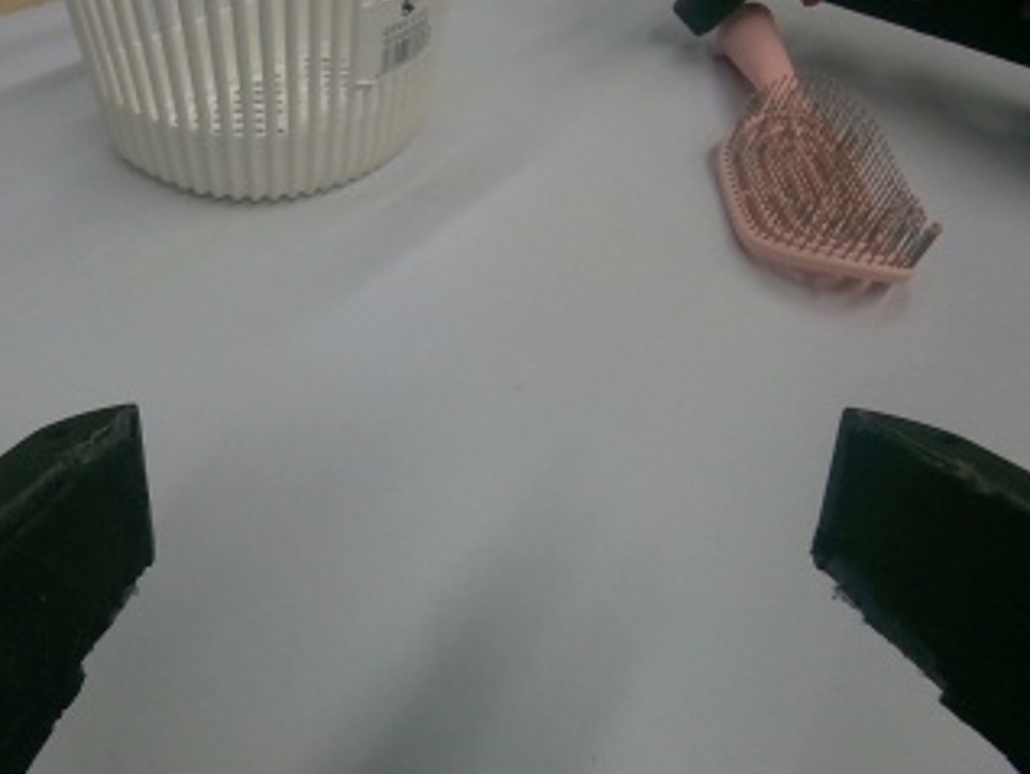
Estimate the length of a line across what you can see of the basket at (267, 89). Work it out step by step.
Actual size: about 12.6 cm
Opposite edges: (98, 98), (425, 98)
Size in the image = 425 - 98 = 327 px
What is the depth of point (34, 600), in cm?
6.5
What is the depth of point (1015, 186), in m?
0.355
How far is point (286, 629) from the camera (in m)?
0.176
